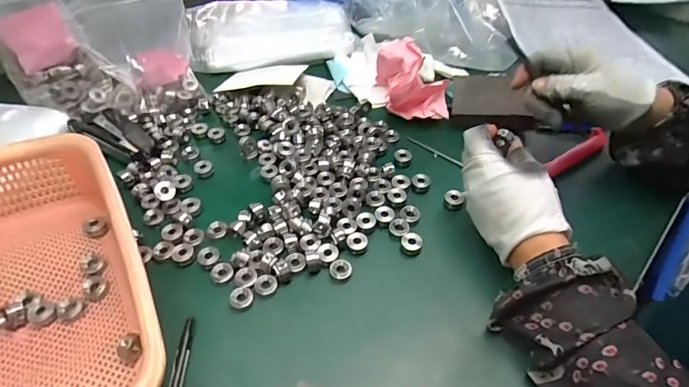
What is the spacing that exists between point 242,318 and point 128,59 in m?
0.345

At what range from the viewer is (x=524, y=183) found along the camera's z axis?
1.082 feet

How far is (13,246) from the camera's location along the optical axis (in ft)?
1.248

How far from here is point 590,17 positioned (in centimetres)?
66.6

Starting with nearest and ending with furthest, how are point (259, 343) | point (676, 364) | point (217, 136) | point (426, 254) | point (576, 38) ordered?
point (676, 364) < point (259, 343) < point (426, 254) < point (217, 136) < point (576, 38)

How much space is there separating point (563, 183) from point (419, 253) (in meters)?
0.266

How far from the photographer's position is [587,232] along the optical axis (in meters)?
0.511

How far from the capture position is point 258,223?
0.412 meters

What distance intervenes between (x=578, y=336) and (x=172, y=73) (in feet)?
1.655

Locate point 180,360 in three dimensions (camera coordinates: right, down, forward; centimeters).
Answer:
(-12.6, 12.8, 32.1)

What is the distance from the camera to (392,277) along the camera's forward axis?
0.379 m

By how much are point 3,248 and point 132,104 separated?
8.39 inches

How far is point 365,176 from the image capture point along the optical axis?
44.8 centimetres

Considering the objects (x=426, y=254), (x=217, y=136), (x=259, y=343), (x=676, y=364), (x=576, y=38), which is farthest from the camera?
(x=576, y=38)

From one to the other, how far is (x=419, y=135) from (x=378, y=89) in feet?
0.269

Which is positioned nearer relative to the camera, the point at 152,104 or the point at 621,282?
the point at 621,282

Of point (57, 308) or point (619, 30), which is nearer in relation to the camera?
point (57, 308)

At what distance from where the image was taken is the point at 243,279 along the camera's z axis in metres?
0.369

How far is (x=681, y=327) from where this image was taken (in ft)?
1.186

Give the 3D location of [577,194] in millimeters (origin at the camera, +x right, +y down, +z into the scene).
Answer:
(286, 2, 512)

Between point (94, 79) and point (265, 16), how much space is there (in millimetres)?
247

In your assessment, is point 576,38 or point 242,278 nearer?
point 242,278

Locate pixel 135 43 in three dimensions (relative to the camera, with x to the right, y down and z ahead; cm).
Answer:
(-24.8, -17.8, 49.5)
